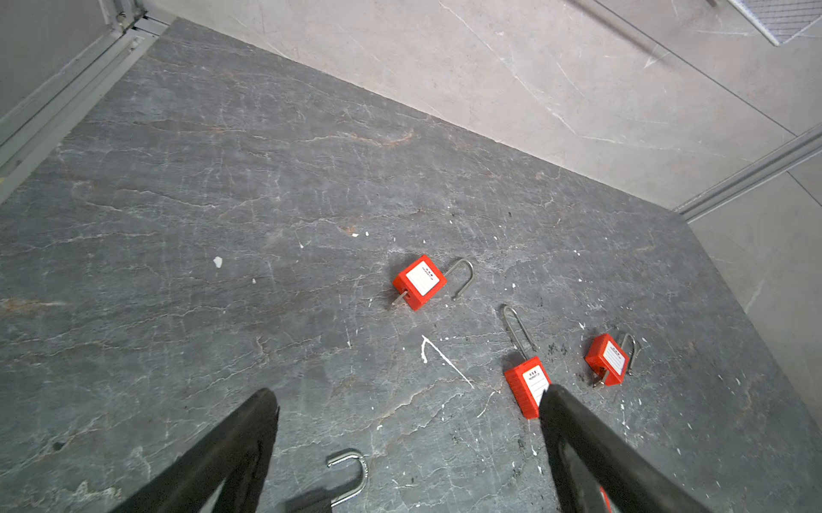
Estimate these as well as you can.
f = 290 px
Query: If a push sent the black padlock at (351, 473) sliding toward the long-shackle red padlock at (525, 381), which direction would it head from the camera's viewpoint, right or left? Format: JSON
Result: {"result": "right"}
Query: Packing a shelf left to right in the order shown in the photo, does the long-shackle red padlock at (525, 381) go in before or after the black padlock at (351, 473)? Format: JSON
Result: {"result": "after"}
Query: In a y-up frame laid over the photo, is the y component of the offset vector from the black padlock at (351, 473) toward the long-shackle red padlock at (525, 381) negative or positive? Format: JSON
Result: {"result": "positive"}
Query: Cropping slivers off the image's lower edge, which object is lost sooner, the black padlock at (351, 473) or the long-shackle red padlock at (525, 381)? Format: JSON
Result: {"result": "the black padlock"}
